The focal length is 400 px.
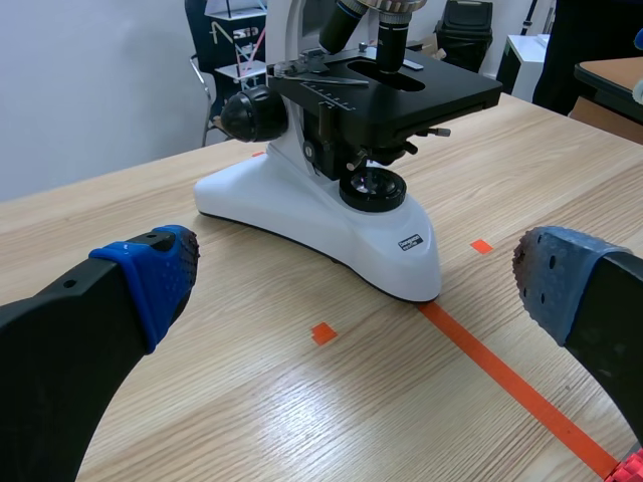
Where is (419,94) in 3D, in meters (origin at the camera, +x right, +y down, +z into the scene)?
(0.069, -0.112, 0.286)

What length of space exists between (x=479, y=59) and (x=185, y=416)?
2480 millimetres

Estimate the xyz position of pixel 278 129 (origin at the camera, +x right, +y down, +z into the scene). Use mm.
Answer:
(-46, -118, 391)

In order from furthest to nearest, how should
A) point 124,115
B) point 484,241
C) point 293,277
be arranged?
1. point 124,115
2. point 484,241
3. point 293,277

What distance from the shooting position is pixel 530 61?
147.1 cm

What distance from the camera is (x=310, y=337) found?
34.9 cm

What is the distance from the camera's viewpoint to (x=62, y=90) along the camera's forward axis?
123.3 cm

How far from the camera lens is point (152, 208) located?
0.489 meters

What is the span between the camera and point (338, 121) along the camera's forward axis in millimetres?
276

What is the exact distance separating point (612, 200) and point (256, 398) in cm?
50.9

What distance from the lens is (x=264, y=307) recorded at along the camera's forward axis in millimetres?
374

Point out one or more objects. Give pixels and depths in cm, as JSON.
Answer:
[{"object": "microscope", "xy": [332, 216], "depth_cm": 37.9}]

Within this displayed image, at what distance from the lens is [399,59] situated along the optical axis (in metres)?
0.306

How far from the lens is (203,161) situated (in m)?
0.576

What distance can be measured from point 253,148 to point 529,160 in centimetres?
41.7

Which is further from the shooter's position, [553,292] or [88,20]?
[88,20]

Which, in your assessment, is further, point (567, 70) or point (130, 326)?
point (567, 70)

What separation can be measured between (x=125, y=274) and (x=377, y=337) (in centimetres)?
28.8
